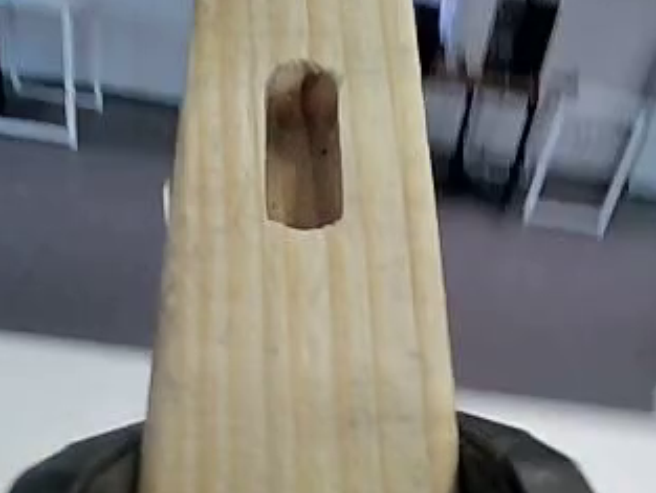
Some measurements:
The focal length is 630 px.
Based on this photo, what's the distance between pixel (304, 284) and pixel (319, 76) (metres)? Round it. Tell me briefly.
A straight line from pixel (304, 284) to pixel (319, 76) would be 0.04 metres long.
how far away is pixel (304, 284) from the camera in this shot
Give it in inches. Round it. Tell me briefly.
From the viewpoint of this photo, pixel (304, 284) is 3 inches away.
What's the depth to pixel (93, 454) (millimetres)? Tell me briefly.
The camera is separated from pixel (93, 454) by 73 millimetres.
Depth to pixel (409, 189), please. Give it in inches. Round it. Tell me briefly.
The distance between the lens and pixel (409, 189) is 4 inches.
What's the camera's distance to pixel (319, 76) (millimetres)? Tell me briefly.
From the viewpoint of this photo, pixel (319, 76) is 107 millimetres away.
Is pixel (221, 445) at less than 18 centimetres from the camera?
yep
